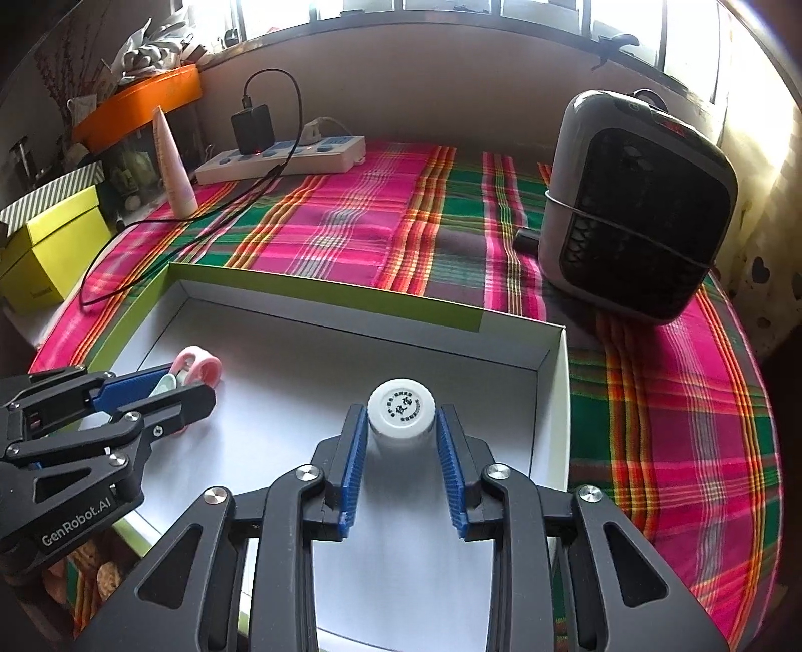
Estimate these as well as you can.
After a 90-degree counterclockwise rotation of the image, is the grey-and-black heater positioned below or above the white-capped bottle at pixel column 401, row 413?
above
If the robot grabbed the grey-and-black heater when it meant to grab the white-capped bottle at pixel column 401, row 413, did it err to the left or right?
right
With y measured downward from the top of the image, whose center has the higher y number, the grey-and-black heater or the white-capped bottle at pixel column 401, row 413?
the white-capped bottle
